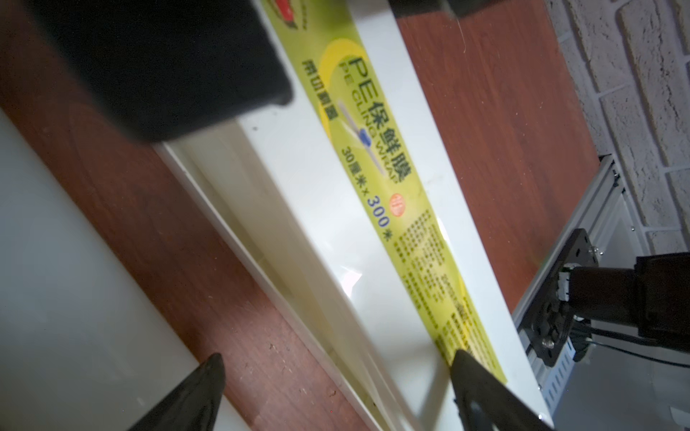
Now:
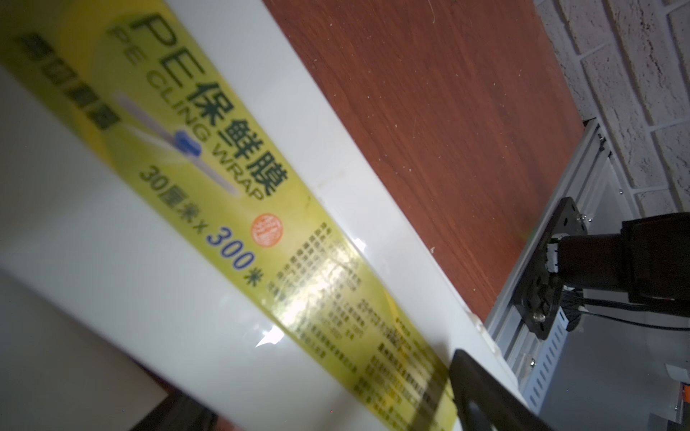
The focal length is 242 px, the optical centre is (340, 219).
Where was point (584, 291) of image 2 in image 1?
[593, 322]
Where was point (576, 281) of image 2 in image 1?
[586, 311]
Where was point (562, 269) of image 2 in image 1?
[572, 298]
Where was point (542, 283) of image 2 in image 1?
[552, 310]
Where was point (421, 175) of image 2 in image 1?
hidden
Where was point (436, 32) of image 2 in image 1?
[466, 61]
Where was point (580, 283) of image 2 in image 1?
[590, 313]
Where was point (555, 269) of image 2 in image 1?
[566, 298]
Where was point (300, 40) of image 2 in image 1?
hidden
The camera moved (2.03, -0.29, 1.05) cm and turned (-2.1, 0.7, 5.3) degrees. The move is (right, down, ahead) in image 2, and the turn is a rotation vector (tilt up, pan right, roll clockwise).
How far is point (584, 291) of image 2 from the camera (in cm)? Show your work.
In image 1: (593, 322)
Lens distortion: small
With the camera's turn undone = (593, 322) rotated by (2.1, -0.7, -5.3) degrees = (591, 288)
Parallax in x = 591 - 584 = 7 px, too small to triangulate
Depth ≈ 33.1 cm
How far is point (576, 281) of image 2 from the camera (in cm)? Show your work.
In image 1: (586, 311)
Lens distortion: small
With the camera's turn undone = (586, 311) rotated by (2.1, -0.7, -5.3) degrees = (584, 278)
Parallax in x = 584 - 576 = 8 px, too small to triangulate
Depth ≈ 28.5 cm
